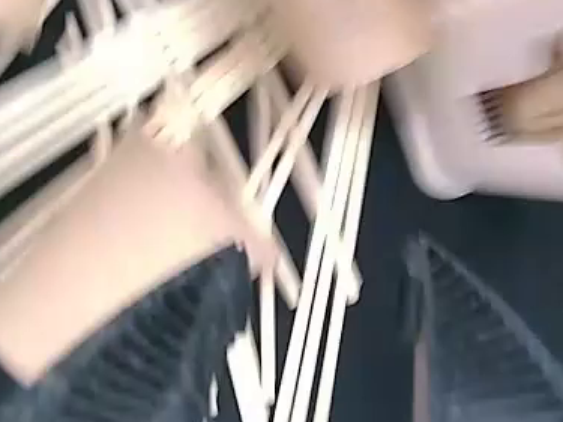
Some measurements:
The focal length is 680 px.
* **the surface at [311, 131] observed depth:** 30 cm
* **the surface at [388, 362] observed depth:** 32 cm
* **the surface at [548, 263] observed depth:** 33 cm
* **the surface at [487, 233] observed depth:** 33 cm
